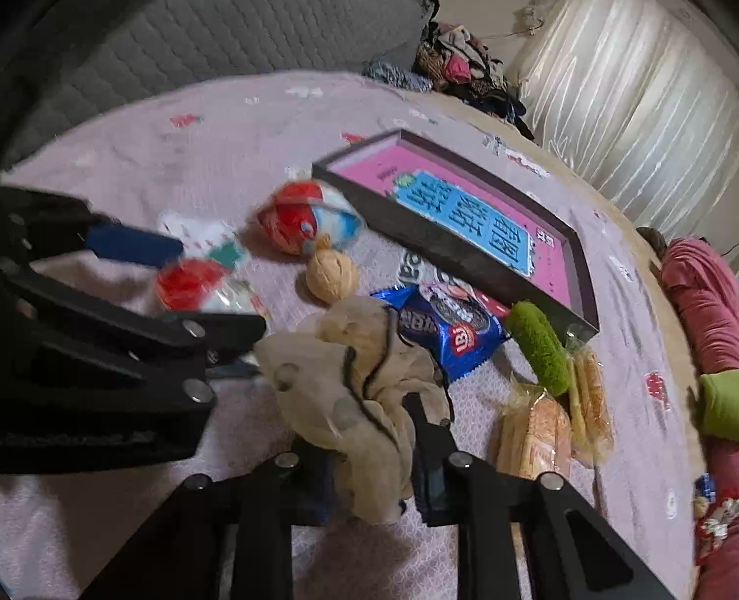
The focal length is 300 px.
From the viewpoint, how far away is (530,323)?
0.18 metres

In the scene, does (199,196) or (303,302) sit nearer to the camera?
(303,302)

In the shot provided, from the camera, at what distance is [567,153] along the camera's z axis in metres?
1.82

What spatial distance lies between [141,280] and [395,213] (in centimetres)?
19.7

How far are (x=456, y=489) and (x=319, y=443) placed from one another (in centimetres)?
4.1

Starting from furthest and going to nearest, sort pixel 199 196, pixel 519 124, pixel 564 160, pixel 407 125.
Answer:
pixel 564 160 → pixel 519 124 → pixel 407 125 → pixel 199 196

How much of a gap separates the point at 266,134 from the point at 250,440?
35.5 centimetres

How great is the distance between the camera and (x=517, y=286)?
23.3cm

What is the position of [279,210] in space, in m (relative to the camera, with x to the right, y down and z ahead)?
(-0.054, -0.054, 0.171)

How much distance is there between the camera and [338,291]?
17.2cm

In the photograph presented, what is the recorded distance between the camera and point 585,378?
173mm

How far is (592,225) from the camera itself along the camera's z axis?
52.5 cm

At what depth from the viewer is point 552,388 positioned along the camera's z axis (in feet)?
0.54

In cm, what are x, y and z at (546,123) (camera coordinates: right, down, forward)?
(134.9, -141.3, 176.1)

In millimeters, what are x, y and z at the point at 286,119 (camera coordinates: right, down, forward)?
(-122, -269, 379)

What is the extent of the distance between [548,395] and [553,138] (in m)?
2.51

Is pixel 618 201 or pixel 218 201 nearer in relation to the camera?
pixel 218 201

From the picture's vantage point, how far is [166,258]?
0.437ft

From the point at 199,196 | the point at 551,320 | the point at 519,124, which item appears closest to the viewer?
the point at 199,196

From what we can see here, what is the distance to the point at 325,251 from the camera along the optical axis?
0.18 meters

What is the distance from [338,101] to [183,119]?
1.039 ft

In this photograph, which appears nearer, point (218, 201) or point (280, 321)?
point (280, 321)

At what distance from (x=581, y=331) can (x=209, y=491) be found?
28.9 centimetres
